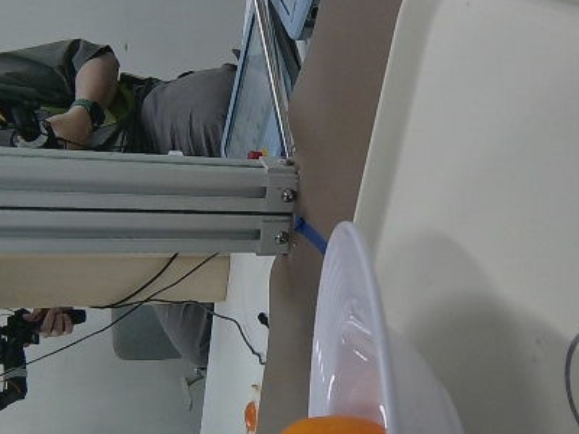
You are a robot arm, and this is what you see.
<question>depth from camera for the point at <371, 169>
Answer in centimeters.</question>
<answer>33.4 centimeters.</answer>
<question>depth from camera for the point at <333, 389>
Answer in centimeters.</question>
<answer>27.4 centimeters.</answer>
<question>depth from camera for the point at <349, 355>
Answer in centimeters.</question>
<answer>26.3 centimeters.</answer>
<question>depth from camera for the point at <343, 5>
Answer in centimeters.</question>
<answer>40.5 centimeters.</answer>
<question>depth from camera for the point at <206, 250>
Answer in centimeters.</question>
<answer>47.5 centimeters.</answer>
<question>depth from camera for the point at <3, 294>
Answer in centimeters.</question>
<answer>112.3 centimeters.</answer>
